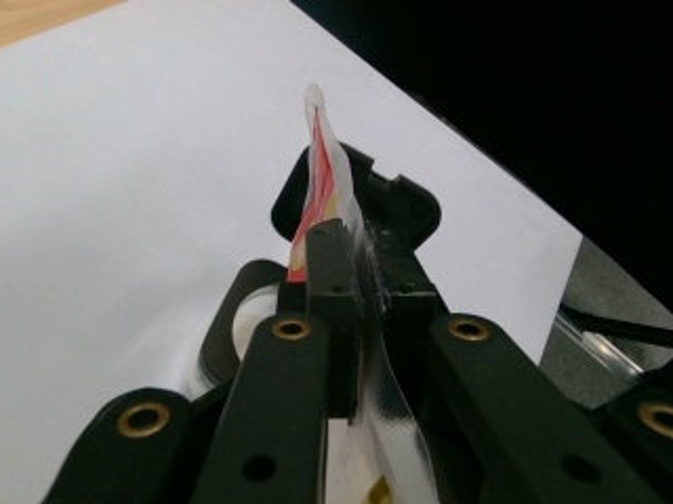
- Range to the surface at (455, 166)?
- 48.6 cm
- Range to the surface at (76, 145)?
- 32.6 cm
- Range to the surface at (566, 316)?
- 143.1 cm
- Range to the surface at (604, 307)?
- 149.6 cm
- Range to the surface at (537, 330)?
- 42.2 cm
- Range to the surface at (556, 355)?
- 136.8 cm
